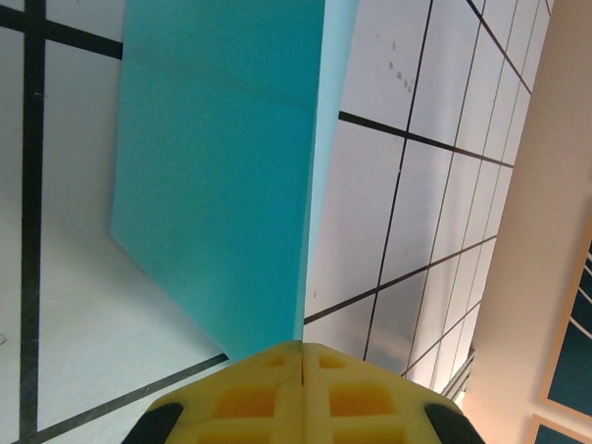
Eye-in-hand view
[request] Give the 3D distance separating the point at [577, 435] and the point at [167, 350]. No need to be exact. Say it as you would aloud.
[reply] sixty-nine centimetres
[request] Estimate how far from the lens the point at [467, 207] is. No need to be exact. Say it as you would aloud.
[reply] thirty-nine centimetres
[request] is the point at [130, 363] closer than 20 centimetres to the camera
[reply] yep
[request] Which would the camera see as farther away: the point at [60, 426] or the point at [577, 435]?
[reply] the point at [577, 435]
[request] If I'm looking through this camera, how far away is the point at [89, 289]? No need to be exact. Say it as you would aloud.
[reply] ten centimetres
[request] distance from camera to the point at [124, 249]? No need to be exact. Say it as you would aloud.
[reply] eleven centimetres
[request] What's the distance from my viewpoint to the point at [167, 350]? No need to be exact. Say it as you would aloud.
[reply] thirteen centimetres
